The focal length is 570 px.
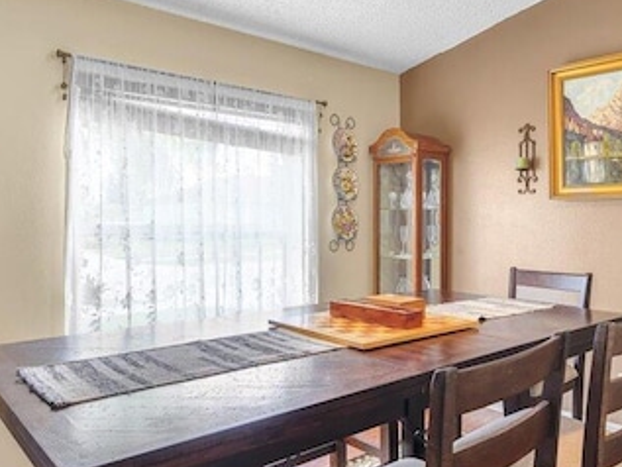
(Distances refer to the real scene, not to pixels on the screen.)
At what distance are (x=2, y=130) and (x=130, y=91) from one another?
1.94ft

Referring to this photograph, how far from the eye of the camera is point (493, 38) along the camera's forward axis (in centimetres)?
359

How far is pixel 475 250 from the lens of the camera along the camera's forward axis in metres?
3.72

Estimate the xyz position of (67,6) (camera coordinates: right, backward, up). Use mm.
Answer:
(-1113, -2908, 1074)

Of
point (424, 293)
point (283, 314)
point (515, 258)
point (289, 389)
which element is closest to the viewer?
point (289, 389)

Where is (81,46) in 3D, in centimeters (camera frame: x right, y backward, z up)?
(-107, -295, 90)

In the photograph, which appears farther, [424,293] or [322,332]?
[424,293]

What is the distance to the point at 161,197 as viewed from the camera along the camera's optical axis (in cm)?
313

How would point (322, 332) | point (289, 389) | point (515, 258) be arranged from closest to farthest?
point (289, 389) → point (322, 332) → point (515, 258)

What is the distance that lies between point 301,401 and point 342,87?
311 cm

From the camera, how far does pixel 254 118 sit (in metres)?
3.48

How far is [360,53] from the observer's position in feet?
12.8

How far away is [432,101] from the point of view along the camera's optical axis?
13.2 ft

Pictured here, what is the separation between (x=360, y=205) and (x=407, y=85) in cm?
101

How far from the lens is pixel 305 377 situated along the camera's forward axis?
52.0 inches

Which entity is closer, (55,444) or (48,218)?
(55,444)

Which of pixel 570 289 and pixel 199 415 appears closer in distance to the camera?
pixel 199 415

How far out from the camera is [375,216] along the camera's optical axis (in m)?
4.08

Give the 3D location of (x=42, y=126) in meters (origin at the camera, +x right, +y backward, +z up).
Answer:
(-1.19, -2.85, 0.49)

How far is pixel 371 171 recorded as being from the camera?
4.09m

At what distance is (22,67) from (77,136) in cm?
36

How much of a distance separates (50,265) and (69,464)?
7.04 feet

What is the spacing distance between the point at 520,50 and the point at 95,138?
2.49 metres
